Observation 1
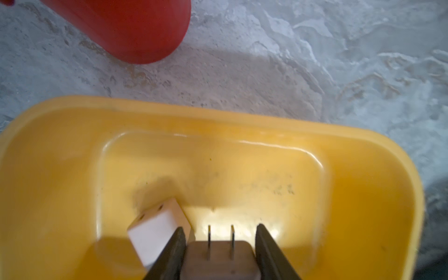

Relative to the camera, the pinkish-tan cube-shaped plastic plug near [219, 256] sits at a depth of 8.1cm.
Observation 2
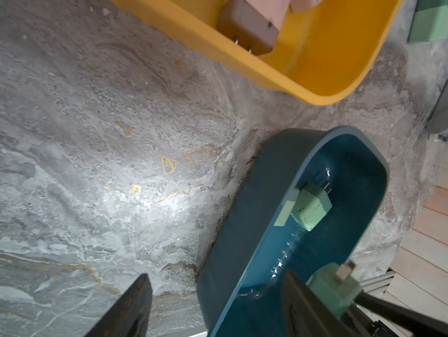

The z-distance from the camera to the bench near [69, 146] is 12.5cm.
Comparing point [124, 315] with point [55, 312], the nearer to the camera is point [124, 315].
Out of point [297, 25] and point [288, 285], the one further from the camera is point [297, 25].
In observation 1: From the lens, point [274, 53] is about 14.0cm away.
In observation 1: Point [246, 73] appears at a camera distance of 14.1cm.
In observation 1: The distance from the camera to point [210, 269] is 7.5cm.
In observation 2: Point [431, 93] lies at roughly 32.9cm from the camera.
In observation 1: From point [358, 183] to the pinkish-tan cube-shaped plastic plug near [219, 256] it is 12.1cm.
